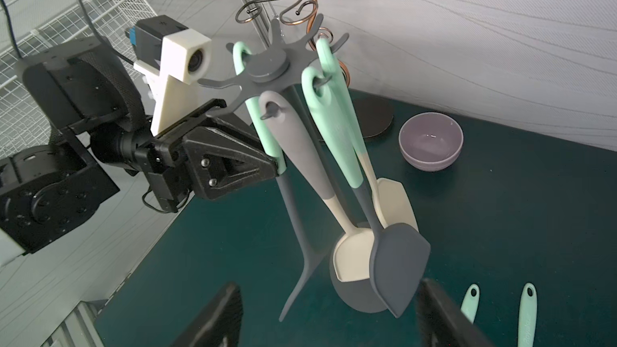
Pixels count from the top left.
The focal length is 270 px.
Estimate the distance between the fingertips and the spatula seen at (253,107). 0.140 m
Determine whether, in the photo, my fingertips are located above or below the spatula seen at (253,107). below
